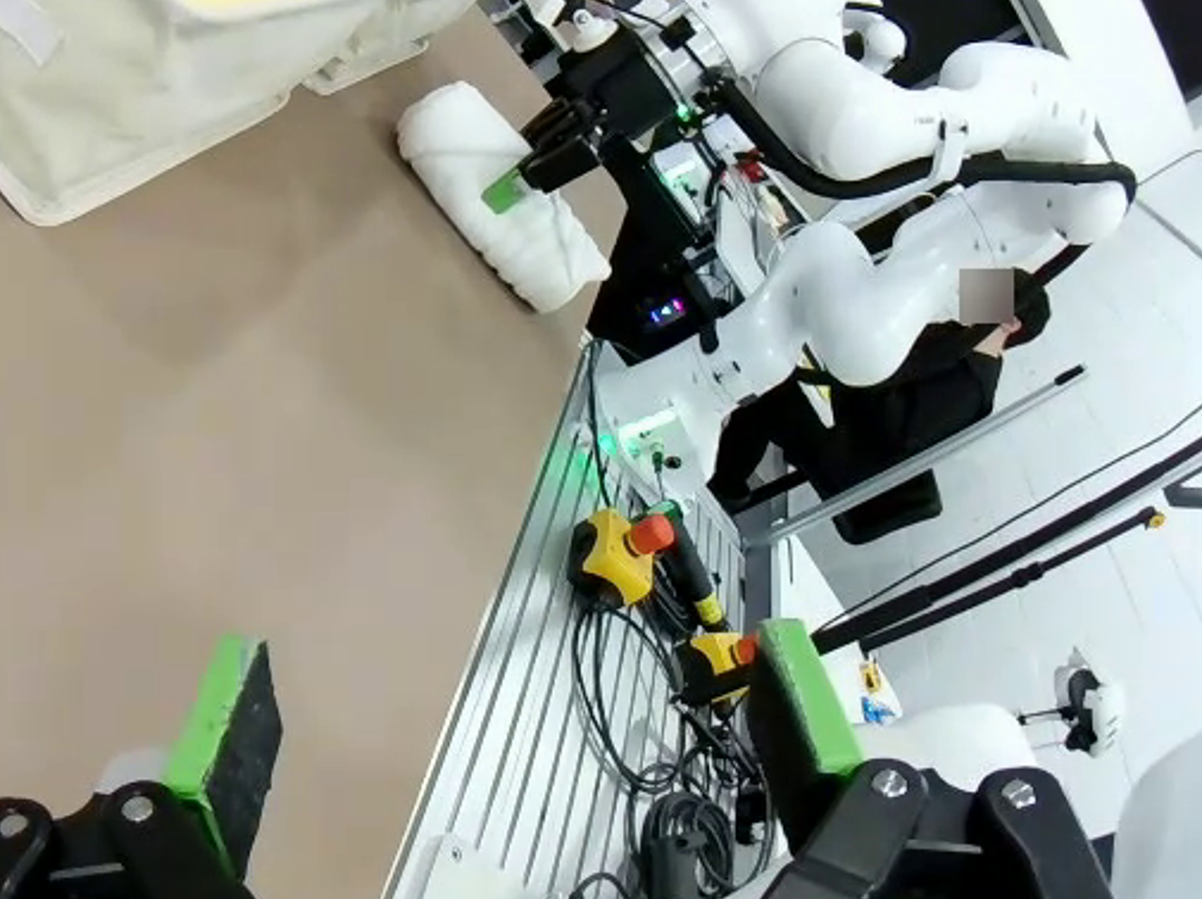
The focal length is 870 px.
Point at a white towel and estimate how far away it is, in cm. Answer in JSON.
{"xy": [503, 219], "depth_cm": 69.0}
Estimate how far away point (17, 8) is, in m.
0.302
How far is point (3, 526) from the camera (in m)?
0.290
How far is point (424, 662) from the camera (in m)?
0.441
